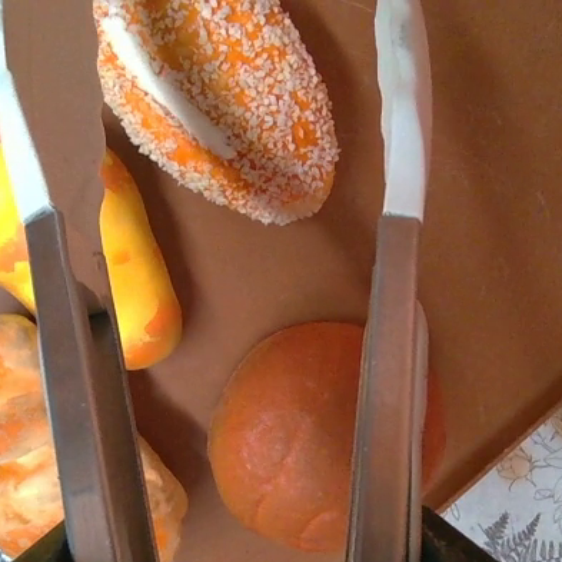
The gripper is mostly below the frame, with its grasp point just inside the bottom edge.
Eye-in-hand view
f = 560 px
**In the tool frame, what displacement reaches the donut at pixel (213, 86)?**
0.9 centimetres left, 6.7 centimetres up, 11.0 centimetres forward

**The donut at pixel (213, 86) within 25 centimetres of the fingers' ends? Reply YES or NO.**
YES

